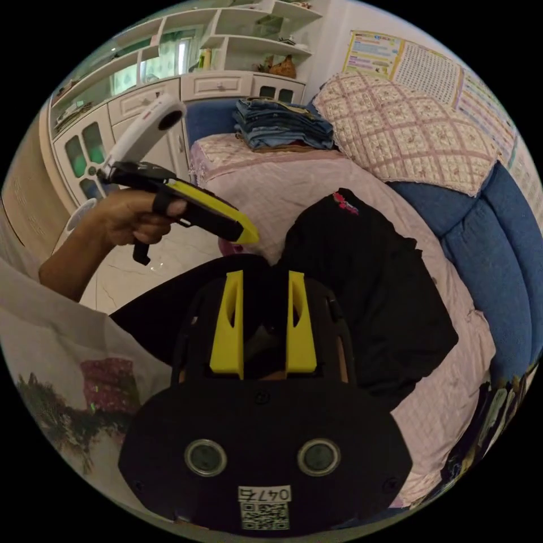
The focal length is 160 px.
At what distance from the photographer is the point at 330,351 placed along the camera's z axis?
66mm

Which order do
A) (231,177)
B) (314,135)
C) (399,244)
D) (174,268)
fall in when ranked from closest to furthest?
1. (399,244)
2. (231,177)
3. (314,135)
4. (174,268)

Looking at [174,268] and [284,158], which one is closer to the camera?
[284,158]

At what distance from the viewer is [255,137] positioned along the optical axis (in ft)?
2.117

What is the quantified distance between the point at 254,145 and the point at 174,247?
0.977 m

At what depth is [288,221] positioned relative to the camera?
44.0 centimetres

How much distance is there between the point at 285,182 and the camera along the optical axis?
54.4cm

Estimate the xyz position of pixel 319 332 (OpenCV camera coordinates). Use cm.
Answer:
(2.3, 2.8, 7.4)

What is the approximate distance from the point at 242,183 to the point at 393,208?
67.3 cm

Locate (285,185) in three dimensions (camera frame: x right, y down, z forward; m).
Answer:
(0.043, -0.339, 0.537)

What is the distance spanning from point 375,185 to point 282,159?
0.500 meters

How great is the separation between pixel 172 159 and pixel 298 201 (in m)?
1.438

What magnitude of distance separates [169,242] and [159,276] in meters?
0.321

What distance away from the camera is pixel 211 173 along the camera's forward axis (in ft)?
1.906

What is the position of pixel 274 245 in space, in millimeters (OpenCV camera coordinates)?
(0, -77, 396)

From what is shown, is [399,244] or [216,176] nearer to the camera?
[399,244]

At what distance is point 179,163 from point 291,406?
1803 millimetres

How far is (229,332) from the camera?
0.238 feet

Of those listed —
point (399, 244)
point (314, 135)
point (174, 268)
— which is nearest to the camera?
point (399, 244)

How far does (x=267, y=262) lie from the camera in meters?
0.371

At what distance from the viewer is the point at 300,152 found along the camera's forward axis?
73.7 cm

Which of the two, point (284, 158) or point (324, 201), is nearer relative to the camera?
point (324, 201)

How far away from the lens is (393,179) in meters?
0.614
